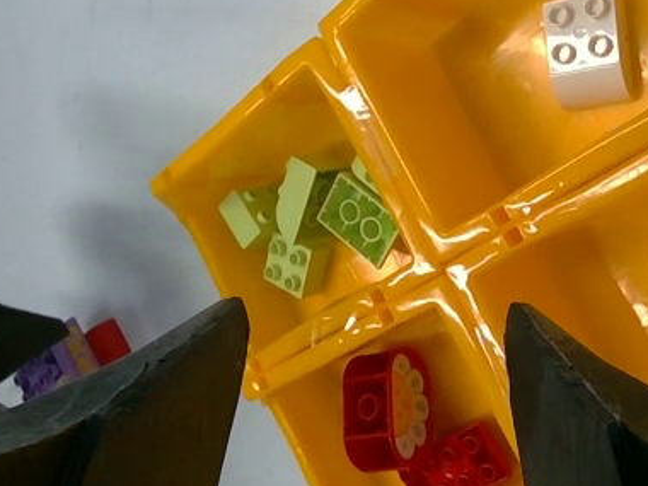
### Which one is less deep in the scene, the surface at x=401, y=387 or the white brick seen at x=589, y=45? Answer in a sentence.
In this photo, of the surface at x=401, y=387 and the white brick seen at x=589, y=45, the one closer to the camera is the white brick seen at x=589, y=45.

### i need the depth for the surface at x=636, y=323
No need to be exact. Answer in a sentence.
Measured from the camera, the surface at x=636, y=323 is 30 cm away.

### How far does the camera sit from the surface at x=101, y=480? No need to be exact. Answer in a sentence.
The distance between the lens and the surface at x=101, y=480 is 8 cm.

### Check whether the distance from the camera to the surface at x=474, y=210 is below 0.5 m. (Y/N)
Y

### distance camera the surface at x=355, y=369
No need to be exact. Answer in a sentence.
In camera coordinates, the surface at x=355, y=369 has a depth of 36 cm.

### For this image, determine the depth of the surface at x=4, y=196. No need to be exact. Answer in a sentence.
The range from the camera to the surface at x=4, y=196 is 63 cm.

